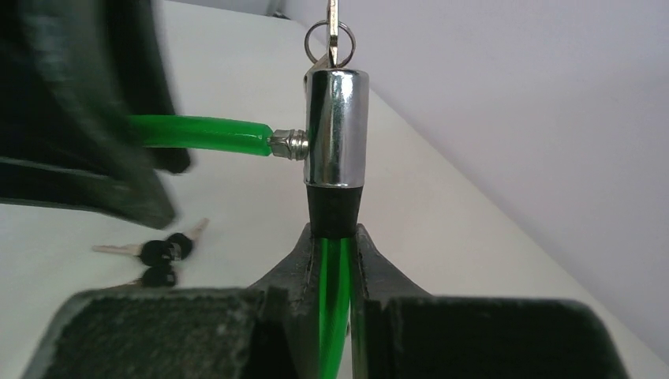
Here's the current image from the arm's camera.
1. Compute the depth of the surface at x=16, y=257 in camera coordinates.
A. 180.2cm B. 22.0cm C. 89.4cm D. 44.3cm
B
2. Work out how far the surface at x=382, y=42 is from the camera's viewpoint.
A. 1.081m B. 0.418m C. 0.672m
C
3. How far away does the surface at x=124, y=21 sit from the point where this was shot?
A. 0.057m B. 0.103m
B
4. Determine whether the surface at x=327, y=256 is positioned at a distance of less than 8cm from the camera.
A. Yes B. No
B
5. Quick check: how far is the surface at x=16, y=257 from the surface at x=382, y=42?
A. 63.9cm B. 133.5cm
A
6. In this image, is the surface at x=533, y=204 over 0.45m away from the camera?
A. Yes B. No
A
